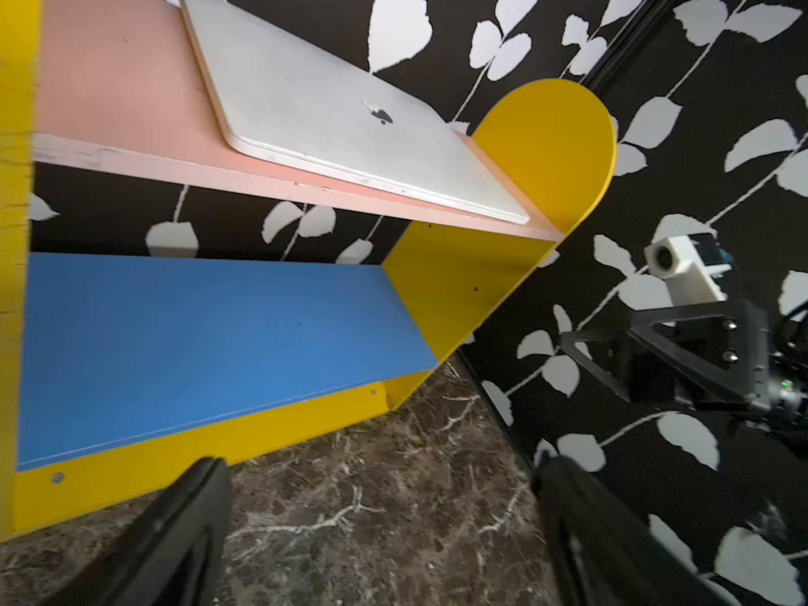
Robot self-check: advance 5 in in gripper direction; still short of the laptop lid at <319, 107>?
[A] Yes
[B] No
A
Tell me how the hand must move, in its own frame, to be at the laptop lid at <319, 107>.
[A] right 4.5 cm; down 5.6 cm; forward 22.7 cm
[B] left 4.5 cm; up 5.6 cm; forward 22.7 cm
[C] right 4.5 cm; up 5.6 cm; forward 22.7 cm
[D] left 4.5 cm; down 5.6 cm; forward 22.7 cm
B
